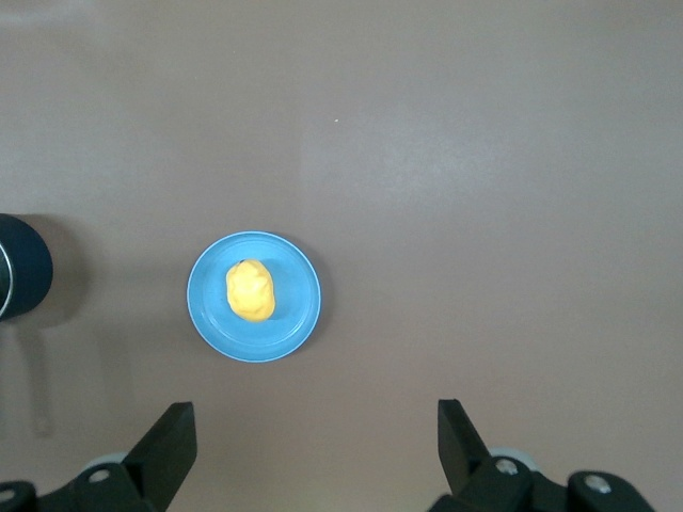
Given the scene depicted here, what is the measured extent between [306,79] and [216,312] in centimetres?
36.6

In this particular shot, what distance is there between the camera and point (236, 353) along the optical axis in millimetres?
620

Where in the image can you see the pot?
(21,280)

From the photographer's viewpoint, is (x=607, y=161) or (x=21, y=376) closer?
(x=607, y=161)

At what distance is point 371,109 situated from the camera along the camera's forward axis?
595 millimetres

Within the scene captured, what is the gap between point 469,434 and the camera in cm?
12.1

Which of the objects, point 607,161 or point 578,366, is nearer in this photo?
point 607,161

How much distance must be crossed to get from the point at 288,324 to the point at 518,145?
1.413 ft

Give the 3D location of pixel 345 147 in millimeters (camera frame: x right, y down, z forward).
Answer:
(2, -160, 602)

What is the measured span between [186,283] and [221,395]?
7.32 inches

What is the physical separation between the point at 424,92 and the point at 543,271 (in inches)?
12.67

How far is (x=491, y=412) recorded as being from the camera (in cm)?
65.3

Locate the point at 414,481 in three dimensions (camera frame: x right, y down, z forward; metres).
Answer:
(0.115, 0.366, 0.669)

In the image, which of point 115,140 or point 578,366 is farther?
point 578,366

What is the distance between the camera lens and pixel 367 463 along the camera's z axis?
66.5 centimetres

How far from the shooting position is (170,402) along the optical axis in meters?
0.652

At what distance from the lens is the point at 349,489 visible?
671 mm

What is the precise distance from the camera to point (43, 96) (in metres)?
0.593
